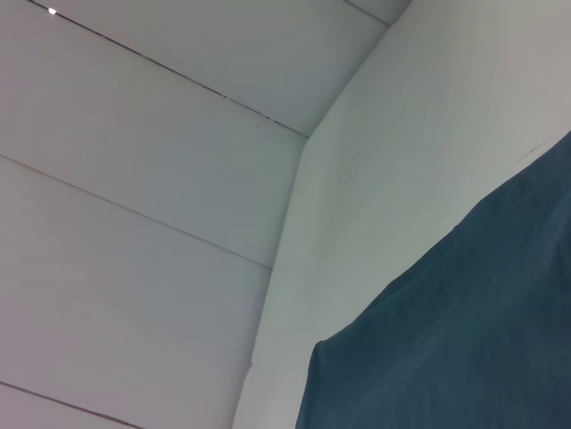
(1) depth of pixel x=178, y=29
Give it in centimetres. A rough figure will do. Leave out the unit.
Solution: 118
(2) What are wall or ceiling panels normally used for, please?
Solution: Covering and finishing a room's surfaces
(3) Estimate the extra distance from the camera to pixel x=287, y=113 compared with pixel x=220, y=341. Give it in centimetres. A rough figure will do. Leave out the unit.
Solution: 28
(4) The pale panelled wall at pixel x=135, y=179 — depth in centimetres? A rough figure will do. Leave out the unit.
Solution: 112
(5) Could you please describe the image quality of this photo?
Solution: The photo looks rather soft and slightly blurry, with little fine detail.
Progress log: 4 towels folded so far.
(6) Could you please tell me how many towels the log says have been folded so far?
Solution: The log says 4 towels have been folded so far.
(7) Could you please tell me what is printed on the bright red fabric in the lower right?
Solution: The fabric in the lower right is actually dark blue-teal rather than red, and no print is visible on it.
